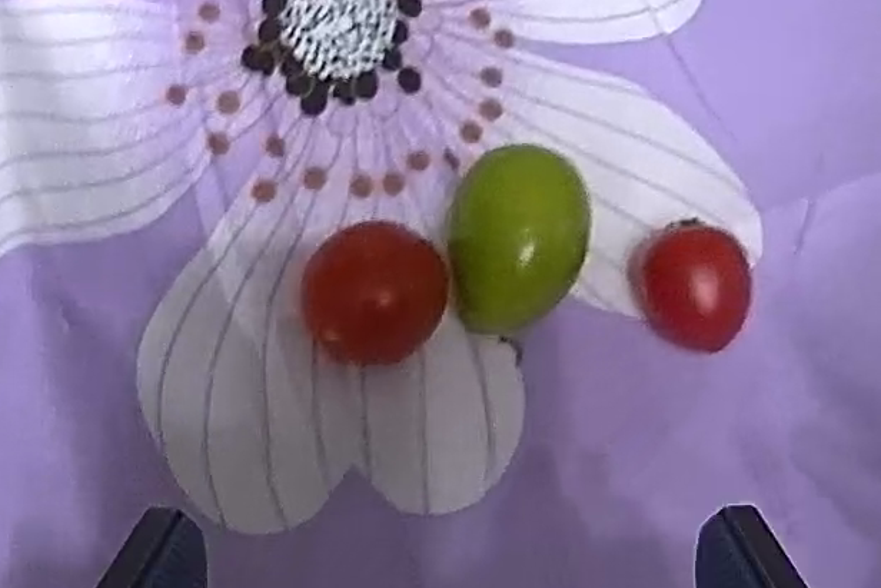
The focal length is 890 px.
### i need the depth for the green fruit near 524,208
About 19.1cm

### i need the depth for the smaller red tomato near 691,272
About 20.0cm

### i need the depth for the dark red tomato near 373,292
About 18.1cm

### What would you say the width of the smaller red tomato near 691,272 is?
About 2.8cm

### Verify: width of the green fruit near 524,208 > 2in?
No

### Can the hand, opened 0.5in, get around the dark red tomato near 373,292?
No

